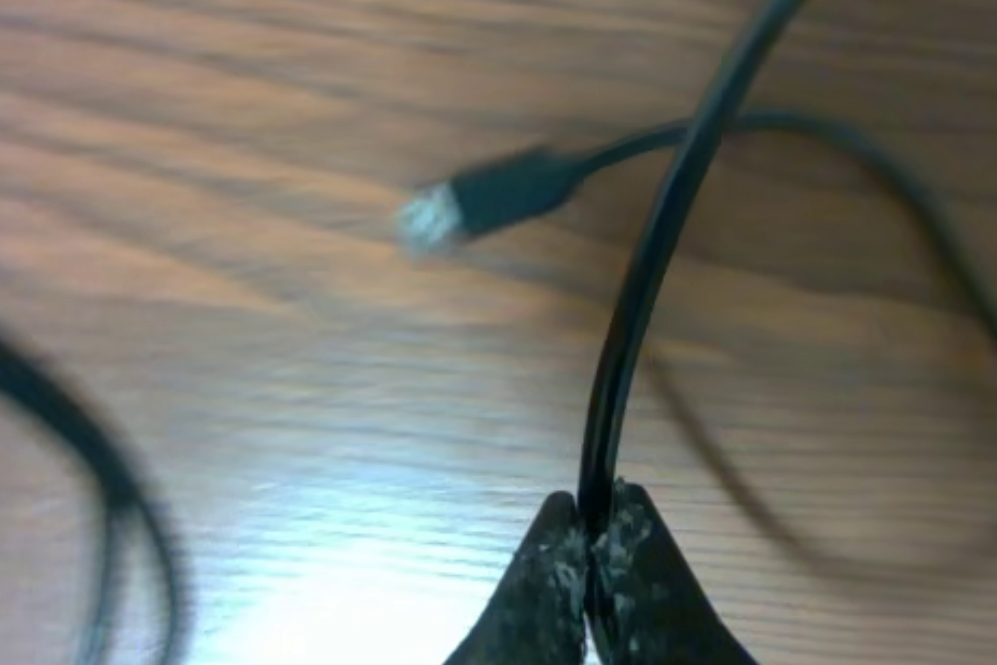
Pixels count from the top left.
breadth of the black usb plug located at column 513, row 188 - 16 mm.
